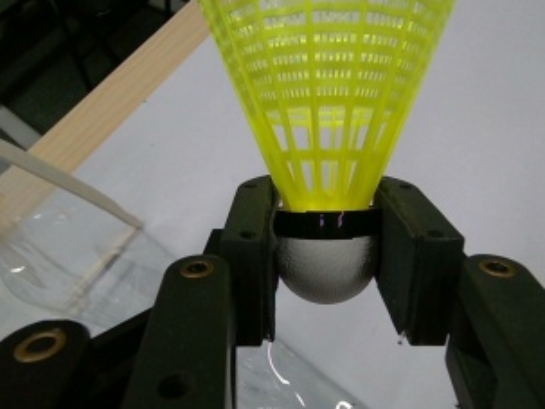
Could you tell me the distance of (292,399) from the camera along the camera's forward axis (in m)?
0.234

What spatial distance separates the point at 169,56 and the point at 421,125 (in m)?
0.282

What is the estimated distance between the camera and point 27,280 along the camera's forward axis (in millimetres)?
320

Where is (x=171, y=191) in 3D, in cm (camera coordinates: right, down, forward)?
(-8.3, -1.0, 33.2)

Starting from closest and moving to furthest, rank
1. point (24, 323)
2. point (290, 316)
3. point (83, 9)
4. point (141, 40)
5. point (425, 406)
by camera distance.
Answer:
point (425, 406)
point (290, 316)
point (24, 323)
point (83, 9)
point (141, 40)

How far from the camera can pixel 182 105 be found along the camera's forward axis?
1.247 feet

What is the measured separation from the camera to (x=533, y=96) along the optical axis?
11.80 inches

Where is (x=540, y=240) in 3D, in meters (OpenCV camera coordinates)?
(0.178, 0.024, 0.246)

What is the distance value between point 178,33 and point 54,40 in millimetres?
1465

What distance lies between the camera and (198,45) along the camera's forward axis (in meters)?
0.418

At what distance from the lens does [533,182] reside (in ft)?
0.871

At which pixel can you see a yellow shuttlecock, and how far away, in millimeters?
(326, 101), 70 millimeters

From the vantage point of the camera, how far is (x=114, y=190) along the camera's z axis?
1.139ft

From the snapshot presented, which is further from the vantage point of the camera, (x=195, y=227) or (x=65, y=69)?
(x=65, y=69)

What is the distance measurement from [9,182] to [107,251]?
0.148 metres

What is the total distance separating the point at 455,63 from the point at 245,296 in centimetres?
33.6

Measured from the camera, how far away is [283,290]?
270 millimetres

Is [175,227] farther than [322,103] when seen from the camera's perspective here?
Yes
